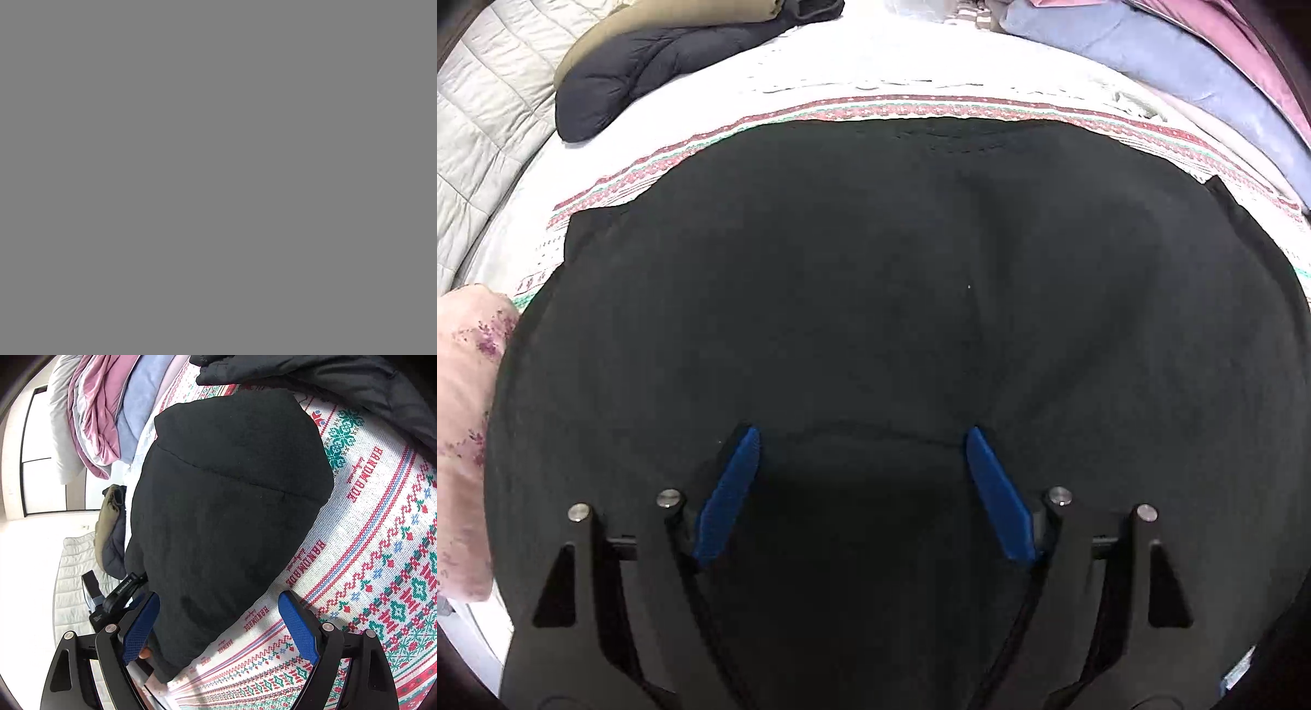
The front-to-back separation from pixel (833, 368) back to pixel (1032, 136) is 1.2 inches.
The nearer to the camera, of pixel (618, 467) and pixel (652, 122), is pixel (618, 467).
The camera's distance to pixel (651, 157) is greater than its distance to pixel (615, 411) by 4.5 inches.
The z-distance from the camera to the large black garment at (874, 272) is 5.5 inches.
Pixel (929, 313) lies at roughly 5.1 inches from the camera.
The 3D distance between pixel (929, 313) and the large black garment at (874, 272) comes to 1.2 inches.
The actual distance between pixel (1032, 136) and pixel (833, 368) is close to 7.2 inches.
